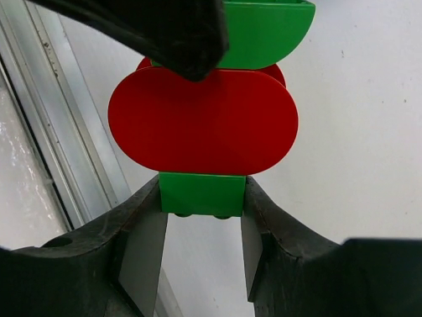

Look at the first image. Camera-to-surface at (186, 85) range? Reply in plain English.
It's 102mm away.
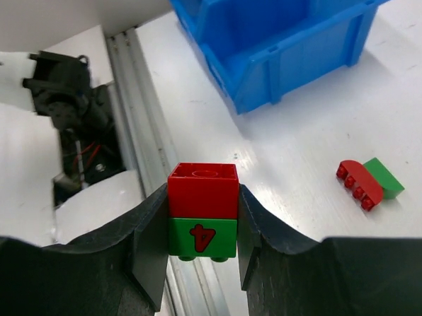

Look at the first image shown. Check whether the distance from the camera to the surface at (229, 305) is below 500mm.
yep
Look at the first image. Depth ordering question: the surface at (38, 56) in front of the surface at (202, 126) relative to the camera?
nope
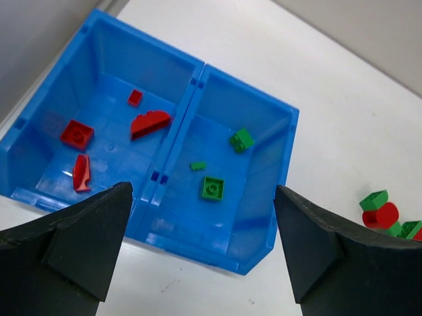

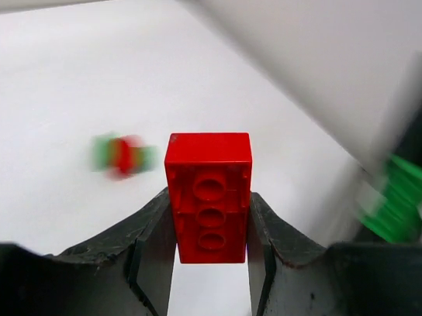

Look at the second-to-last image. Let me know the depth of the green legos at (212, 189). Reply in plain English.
Looks like 408mm.
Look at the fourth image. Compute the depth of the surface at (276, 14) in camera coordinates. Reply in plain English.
About 814mm from the camera.
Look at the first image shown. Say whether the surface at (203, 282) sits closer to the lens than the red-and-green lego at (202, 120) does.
nope
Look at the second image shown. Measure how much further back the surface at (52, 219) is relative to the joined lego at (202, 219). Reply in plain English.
Depth difference is 316mm.
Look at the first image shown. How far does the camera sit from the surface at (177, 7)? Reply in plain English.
Somewhere near 65mm.
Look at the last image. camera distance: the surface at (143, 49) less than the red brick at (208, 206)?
nope
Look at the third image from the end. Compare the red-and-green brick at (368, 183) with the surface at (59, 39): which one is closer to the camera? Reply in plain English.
The nearer one is the red-and-green brick at (368, 183).
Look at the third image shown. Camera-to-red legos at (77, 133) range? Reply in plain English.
Roughly 358mm from the viewpoint.
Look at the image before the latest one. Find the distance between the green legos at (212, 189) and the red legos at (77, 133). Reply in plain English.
It's about 208mm.
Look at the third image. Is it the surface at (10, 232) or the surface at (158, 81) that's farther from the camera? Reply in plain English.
Looks like the surface at (158, 81).
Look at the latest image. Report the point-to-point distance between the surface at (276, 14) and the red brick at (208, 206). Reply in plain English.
They're about 822mm apart.
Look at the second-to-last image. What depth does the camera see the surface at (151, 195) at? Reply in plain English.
Looks like 276mm.
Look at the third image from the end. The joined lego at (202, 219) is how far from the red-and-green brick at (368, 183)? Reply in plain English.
Around 270mm.
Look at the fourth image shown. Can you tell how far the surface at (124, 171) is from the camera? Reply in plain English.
Around 486mm.
